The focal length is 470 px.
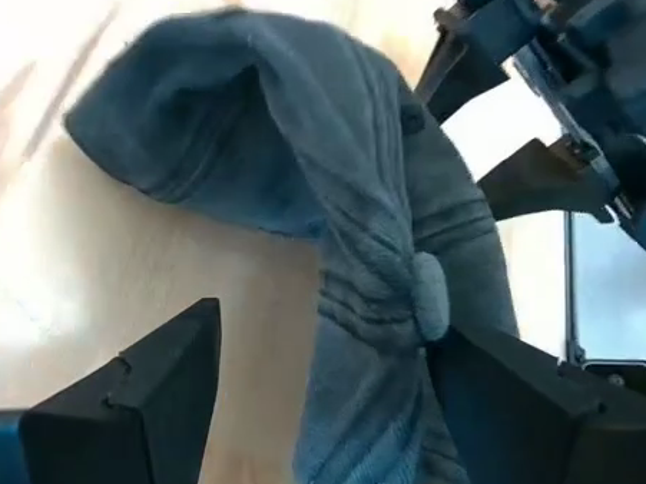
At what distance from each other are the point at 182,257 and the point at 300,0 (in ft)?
0.526

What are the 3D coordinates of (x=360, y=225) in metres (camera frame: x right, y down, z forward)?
(0.007, -0.003, 0.098)

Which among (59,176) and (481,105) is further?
(481,105)

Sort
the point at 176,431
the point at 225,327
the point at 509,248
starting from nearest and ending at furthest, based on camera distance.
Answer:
1. the point at 176,431
2. the point at 225,327
3. the point at 509,248

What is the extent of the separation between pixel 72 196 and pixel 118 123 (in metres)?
0.031

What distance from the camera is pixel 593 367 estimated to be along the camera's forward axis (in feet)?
1.112

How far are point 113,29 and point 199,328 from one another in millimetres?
145

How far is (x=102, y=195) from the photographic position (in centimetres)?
15.9

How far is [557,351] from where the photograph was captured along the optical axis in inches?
13.83

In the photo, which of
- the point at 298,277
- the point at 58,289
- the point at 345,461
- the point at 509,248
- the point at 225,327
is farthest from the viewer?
the point at 509,248

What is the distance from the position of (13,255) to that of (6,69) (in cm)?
6.3

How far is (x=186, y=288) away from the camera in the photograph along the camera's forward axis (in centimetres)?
17.3

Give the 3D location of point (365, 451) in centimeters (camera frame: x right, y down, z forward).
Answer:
(0.9, 4.4, 9.8)

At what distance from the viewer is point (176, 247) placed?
0.570ft

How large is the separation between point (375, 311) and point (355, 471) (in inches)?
1.34

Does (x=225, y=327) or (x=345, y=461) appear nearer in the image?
(x=345, y=461)

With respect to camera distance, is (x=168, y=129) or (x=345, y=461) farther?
(x=168, y=129)

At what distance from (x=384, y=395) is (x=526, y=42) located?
0.531ft

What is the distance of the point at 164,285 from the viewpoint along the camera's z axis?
6.58 inches

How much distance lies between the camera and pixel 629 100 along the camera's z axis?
0.150m

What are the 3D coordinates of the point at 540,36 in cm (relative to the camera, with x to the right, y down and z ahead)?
(8.5, -8.1, 18.8)

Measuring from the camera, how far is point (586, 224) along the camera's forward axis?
1.425 ft

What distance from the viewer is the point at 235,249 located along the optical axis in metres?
0.190
